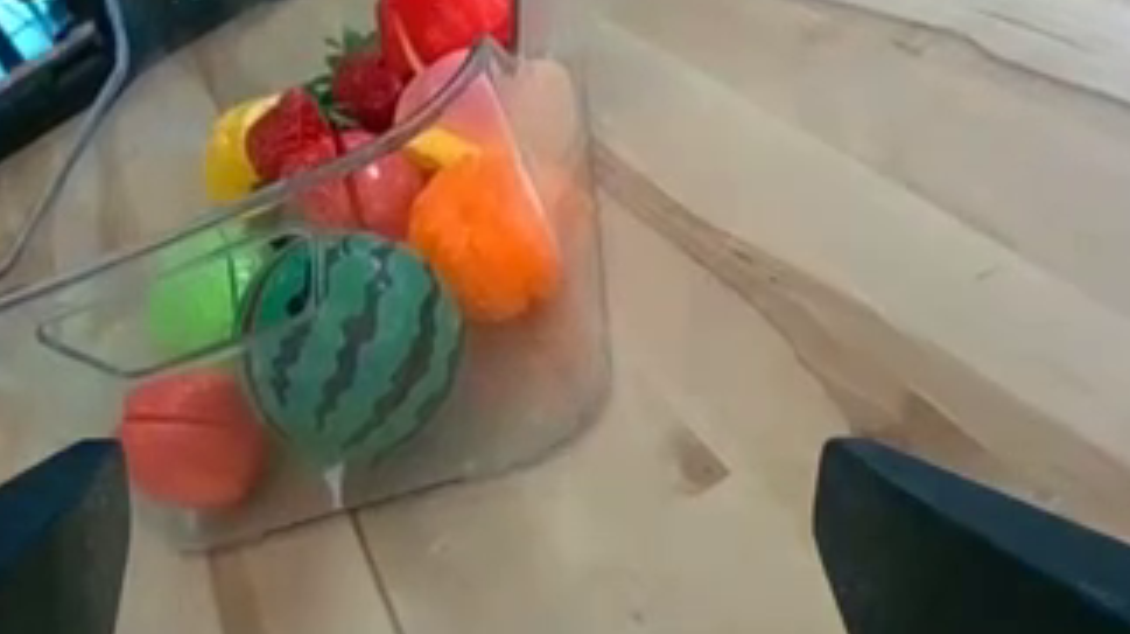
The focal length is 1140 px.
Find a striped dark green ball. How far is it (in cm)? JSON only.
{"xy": [344, 352], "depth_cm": 28.7}
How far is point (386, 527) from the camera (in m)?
0.307
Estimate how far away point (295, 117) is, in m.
0.401
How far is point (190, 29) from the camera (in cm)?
72.7
